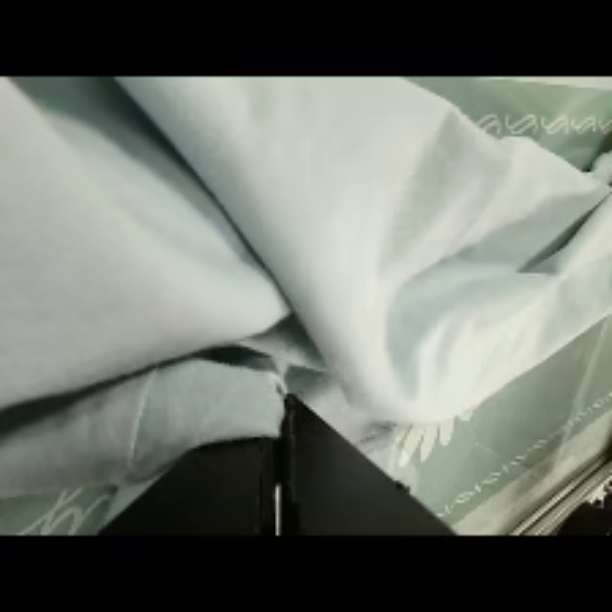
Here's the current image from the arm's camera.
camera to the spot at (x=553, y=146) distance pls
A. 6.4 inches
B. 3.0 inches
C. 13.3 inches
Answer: C
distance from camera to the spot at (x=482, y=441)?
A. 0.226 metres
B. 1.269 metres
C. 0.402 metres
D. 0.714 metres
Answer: C
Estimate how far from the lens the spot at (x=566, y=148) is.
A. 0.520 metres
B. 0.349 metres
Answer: B
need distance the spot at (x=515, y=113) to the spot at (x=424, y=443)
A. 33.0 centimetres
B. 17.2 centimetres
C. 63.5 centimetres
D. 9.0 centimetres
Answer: B
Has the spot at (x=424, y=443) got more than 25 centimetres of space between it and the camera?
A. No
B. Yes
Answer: B
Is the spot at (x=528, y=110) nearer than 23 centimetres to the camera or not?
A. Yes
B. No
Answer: B
